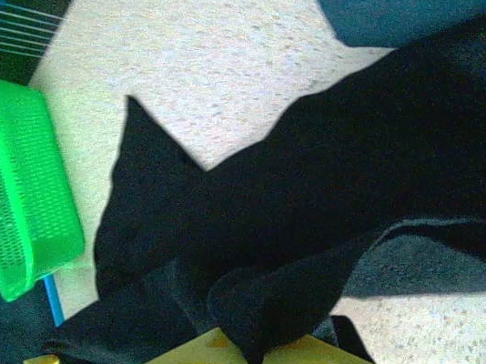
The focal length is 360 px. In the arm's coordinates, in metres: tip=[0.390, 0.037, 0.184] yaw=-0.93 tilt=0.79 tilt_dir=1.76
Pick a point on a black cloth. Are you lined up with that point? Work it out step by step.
Black cloth: pixel (420, 146)
Spot straight below the gripper: (434, 241)
Gap right in the image: about -0.011 m
Gap up in the image: about 0.054 m
Image right, in the arm's axes = (cos(yaw), sin(yaw)) = (cos(-0.93), sin(-0.93)) = (0.598, -0.802)
Image up, in the arm's axes = (-sin(yaw), cos(yaw)) = (0.802, 0.598)
Move = gap right * image right + gap up * image up = -0.011 * (0.598, -0.802) + 0.054 * (0.802, 0.598) = (0.037, 0.041) m
New position = tip + move = (0.390, 0.037) + (0.037, 0.041) = (0.427, 0.078) m
Length of the move = sqrt(0.037^2 + 0.041^2) = 0.055 m
Lined up (within 0.02 m)? 0.055 >= 0.02, so no
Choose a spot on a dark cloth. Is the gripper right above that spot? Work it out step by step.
Dark cloth: pixel (389, 18)
Spot straight below the gripper: (434, 241)
Gap right in the image: about -0.009 m
Gap up in the image: about 0.109 m
Image right, in the arm's axes = (cos(yaw), sin(yaw)) = (cos(-0.93), sin(-0.93)) = (0.598, -0.802)
Image up, in the arm's axes = (-sin(yaw), cos(yaw)) = (0.802, 0.598)
Move = gap right * image right + gap up * image up = -0.009 * (0.598, -0.802) + 0.109 * (0.802, 0.598) = (0.082, 0.072) m
New position = tip + move = (0.390, 0.037) + (0.082, 0.072) = (0.472, 0.109) m
Length of the move = sqrt(0.082^2 + 0.072^2) = 0.109 m
Lined up (within 0.02 m)? 0.109 >= 0.02, so no
